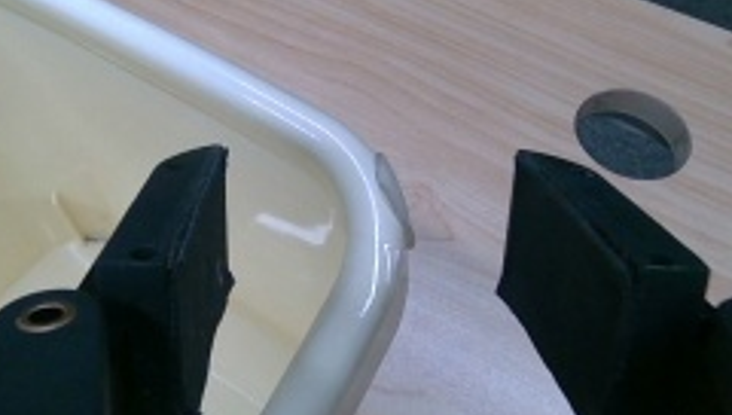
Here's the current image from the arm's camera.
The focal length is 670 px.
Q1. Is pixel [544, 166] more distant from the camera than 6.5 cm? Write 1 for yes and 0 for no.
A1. 1

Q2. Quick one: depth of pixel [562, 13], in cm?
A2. 34.0 cm

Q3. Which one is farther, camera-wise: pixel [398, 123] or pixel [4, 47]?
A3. pixel [398, 123]

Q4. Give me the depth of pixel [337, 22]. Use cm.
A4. 33.3 cm

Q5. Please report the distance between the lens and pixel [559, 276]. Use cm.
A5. 8.7 cm

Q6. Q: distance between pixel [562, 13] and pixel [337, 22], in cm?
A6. 11.5 cm

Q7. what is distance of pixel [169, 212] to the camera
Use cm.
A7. 8.0 cm

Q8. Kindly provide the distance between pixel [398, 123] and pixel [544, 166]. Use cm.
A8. 21.2 cm

